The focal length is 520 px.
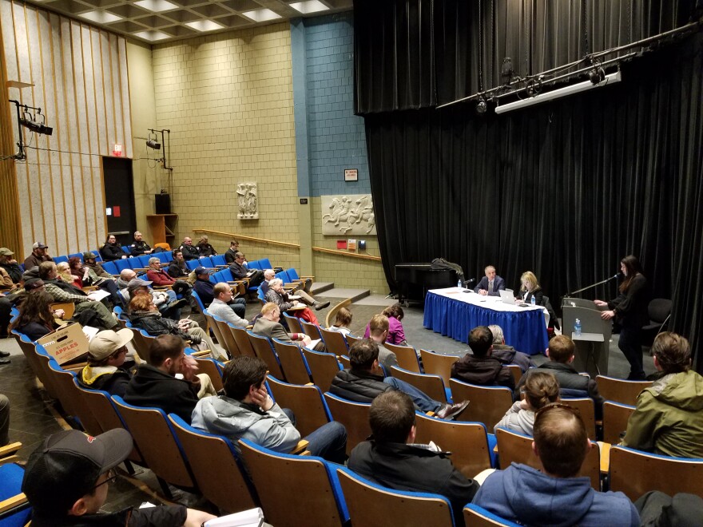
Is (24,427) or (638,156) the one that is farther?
(638,156)

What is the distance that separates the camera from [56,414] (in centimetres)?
459

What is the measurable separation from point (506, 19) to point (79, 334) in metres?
8.12

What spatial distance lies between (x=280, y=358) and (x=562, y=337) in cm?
244

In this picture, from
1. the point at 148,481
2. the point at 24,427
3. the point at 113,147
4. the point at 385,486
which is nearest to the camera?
the point at 385,486

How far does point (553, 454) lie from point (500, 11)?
8.92 meters

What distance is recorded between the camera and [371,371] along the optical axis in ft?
11.0

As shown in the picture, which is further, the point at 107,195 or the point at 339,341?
the point at 107,195

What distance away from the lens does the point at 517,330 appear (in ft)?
21.7

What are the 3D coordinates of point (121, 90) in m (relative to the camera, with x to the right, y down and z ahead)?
(-5.69, -4.28, 12.89)

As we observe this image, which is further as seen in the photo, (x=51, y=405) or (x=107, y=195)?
(x=107, y=195)

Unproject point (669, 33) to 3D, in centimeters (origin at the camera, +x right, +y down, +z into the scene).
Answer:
(333, -241, 545)

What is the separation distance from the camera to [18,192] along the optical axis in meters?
10.7

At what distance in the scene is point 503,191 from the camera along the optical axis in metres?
9.69

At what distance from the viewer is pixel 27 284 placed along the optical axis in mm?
6340

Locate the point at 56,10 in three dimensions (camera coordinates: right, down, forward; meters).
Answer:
(-6.30, -5.40, 11.11)

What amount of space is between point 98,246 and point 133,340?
824 centimetres

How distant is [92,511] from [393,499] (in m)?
0.98

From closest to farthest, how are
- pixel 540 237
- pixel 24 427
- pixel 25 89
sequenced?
pixel 24 427 < pixel 540 237 < pixel 25 89

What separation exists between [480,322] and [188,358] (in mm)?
4445

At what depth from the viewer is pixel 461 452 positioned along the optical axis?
280 centimetres

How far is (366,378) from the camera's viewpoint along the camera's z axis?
3289mm

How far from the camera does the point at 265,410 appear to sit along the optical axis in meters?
2.69
